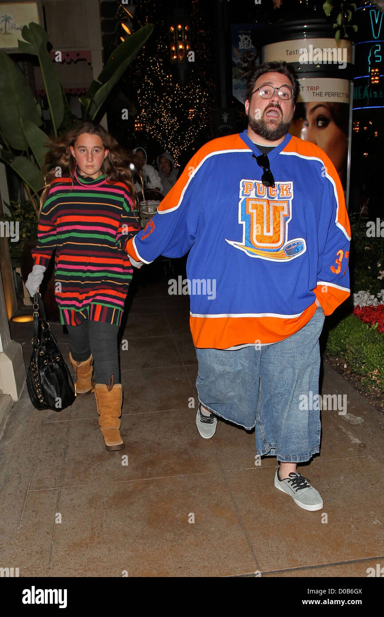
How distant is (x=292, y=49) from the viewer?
482 cm

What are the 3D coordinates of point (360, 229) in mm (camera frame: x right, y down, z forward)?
(2374, -1108, 6984)

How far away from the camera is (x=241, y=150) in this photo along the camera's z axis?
2.69 metres

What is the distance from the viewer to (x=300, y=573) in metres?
2.40

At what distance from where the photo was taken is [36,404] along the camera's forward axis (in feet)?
12.1

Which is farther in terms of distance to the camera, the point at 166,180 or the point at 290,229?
the point at 166,180

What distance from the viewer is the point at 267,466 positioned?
3.32 metres

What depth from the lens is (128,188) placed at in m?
3.69

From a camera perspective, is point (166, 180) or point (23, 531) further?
point (166, 180)

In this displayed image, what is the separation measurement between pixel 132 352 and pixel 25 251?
2.13m

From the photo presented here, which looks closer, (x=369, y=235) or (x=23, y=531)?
(x=23, y=531)

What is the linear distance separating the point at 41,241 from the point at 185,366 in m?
2.01

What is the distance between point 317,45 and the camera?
4.78m

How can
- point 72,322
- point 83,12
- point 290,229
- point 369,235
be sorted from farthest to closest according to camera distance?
1. point 83,12
2. point 369,235
3. point 72,322
4. point 290,229

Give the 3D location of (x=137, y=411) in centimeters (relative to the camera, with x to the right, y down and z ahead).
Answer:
(-45, 86, 414)

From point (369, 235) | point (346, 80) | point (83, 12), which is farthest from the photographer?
point (83, 12)

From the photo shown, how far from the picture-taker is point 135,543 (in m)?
2.62

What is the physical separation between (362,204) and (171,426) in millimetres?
6298

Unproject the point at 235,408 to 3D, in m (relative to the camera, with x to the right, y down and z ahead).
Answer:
(0.27, 0.60, 3.01)

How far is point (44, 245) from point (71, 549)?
2.15 meters

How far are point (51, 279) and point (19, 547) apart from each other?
4136 millimetres

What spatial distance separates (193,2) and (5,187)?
1771 centimetres
